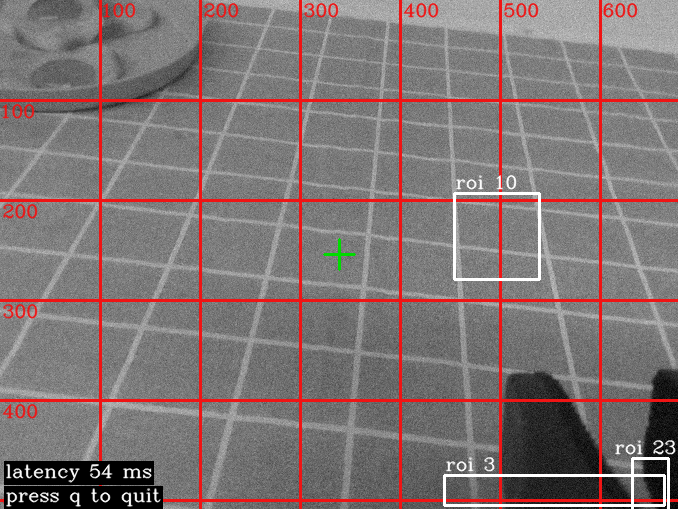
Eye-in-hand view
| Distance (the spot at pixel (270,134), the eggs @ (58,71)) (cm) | 14.7 |
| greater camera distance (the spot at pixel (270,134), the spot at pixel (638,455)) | spot at pixel (270,134) |
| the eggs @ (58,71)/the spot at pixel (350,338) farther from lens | eggs @ (58,71) |
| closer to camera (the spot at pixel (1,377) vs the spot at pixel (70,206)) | spot at pixel (1,377) |
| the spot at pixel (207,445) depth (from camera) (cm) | 24.7 |
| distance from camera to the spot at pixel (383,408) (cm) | 26.5 |
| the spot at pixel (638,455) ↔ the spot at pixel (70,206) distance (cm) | 29.7 |
